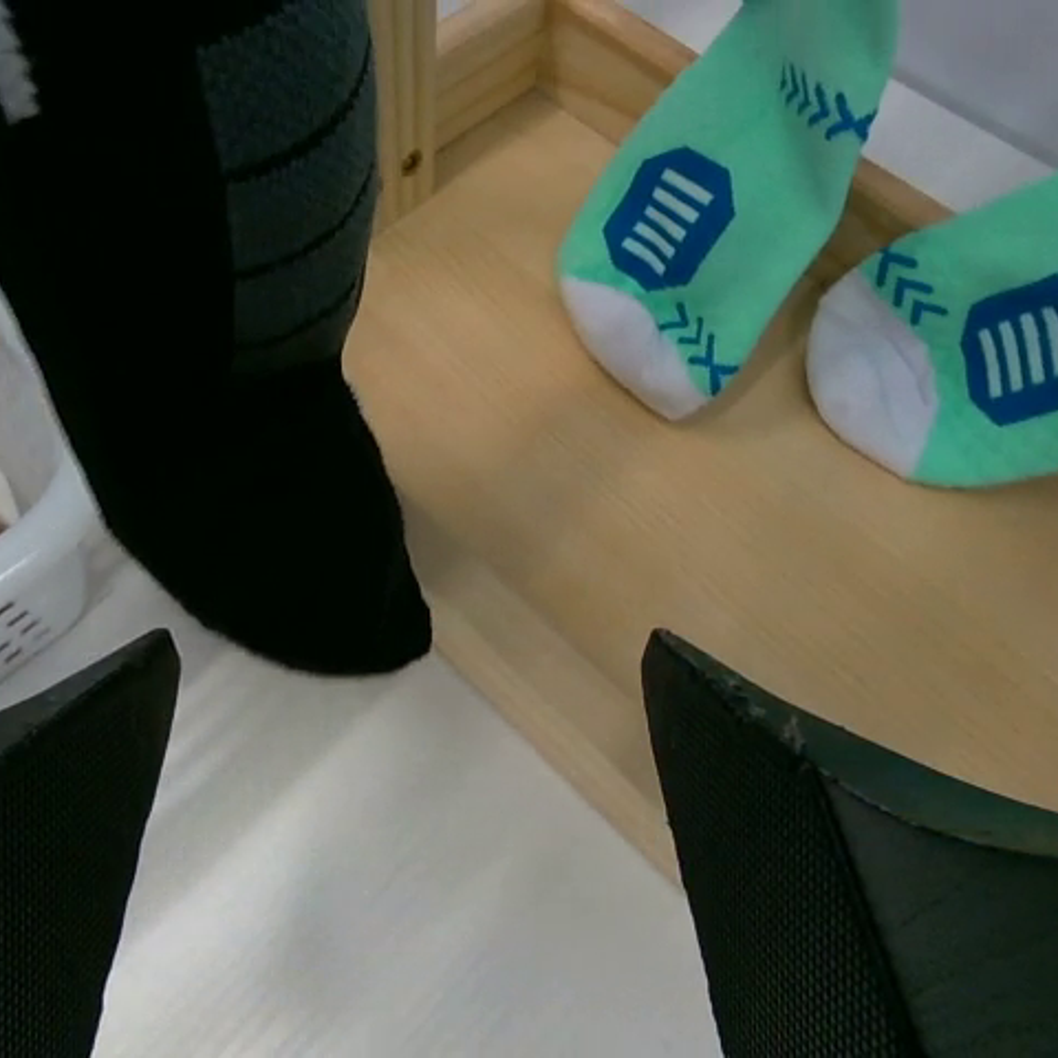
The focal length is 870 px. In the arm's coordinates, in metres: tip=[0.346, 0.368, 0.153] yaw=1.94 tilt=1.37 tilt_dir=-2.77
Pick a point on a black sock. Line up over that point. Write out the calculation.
Black sock: pixel (162, 186)
Going straight down, the gripper lands at: (407, 807)
Offset right in the image ≈ -0.025 m
Offset up in the image ≈ 0.016 m
Image right, in the arm's axes = (cos(yaw), sin(yaw)) = (cos(1.94), sin(1.94)) = (-0.361, 0.933)
Image up, in the arm's axes = (-sin(yaw), cos(yaw)) = (-0.933, -0.361)
Move = offset right × image right + offset up × image up = -0.025 × (-0.361, 0.933) + 0.016 × (-0.933, -0.361) = (-0.006, -0.029) m
New position = tip + move = (0.346, 0.368) + (-0.006, -0.029) = (0.340, 0.339) m
Length of the move = √((-0.006)² + (-0.029)²) = 0.030 m
Lined up already (within 0.02 m)? 0.030 ≥ 0.02, so no
